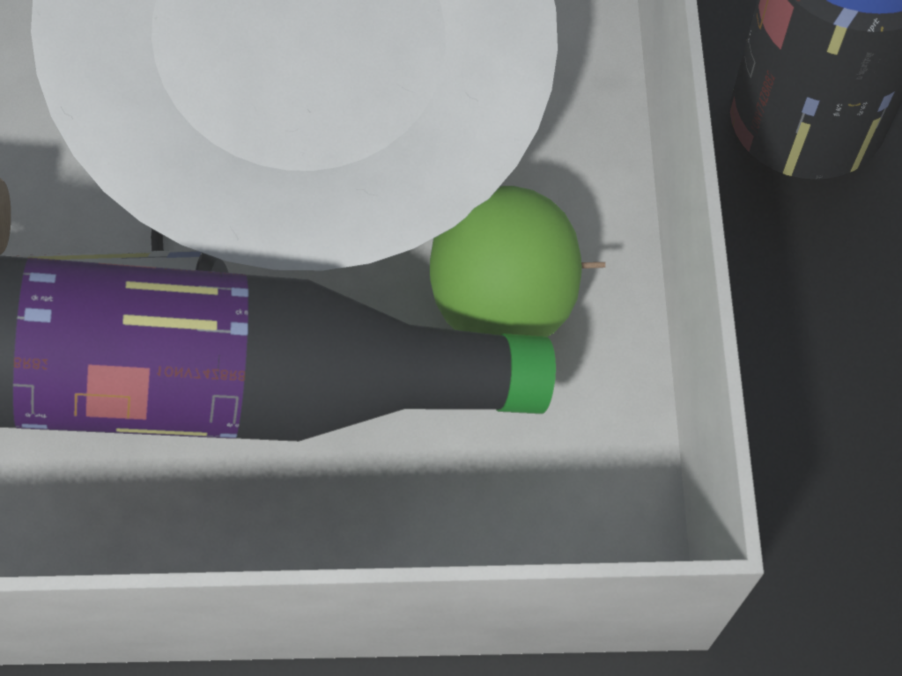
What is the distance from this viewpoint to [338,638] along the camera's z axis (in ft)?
1.53

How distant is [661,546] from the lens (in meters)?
0.51

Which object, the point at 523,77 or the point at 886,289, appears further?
the point at 886,289

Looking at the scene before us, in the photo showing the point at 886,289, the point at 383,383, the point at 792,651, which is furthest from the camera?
the point at 886,289

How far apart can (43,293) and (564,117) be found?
272mm

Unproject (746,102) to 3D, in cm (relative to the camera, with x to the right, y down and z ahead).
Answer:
(13.1, -10.4, 56.4)

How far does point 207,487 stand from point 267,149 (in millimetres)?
142

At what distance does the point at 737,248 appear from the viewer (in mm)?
570

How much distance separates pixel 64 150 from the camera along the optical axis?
0.60 metres

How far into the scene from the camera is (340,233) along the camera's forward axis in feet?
1.64

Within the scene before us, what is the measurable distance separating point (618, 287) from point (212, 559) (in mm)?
209

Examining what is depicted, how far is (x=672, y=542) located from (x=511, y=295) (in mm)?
119

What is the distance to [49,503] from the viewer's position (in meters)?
0.53

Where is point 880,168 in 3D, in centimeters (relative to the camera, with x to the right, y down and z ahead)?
(19.7, -7.8, 58.4)

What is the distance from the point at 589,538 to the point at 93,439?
21.3 centimetres

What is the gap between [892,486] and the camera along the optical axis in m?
0.52

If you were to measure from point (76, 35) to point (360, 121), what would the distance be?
0.386 ft

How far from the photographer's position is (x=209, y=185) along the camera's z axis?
1.648ft

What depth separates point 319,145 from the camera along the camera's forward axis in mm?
518

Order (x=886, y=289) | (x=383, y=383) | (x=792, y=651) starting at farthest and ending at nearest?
(x=886, y=289)
(x=792, y=651)
(x=383, y=383)

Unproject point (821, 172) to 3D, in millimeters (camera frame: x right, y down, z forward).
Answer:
(166, -74, 571)

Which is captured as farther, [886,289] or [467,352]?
[886,289]
